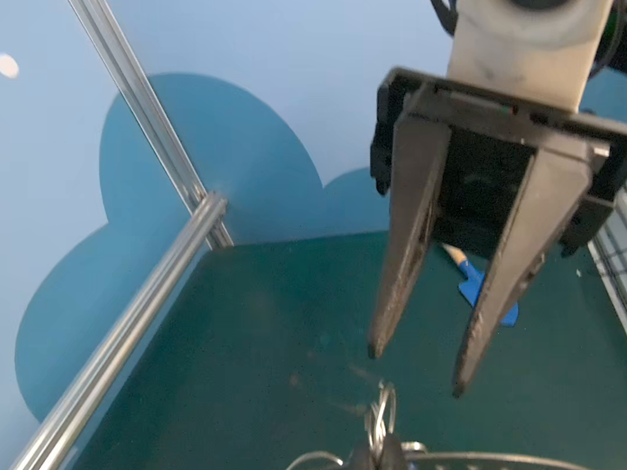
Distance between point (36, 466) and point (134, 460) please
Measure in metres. 0.103 m
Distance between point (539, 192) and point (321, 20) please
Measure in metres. 0.535 m
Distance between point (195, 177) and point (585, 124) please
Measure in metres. 0.733 m
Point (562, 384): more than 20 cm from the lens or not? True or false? true
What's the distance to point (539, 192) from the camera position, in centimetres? 12.4 cm
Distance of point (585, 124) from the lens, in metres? 0.132 m
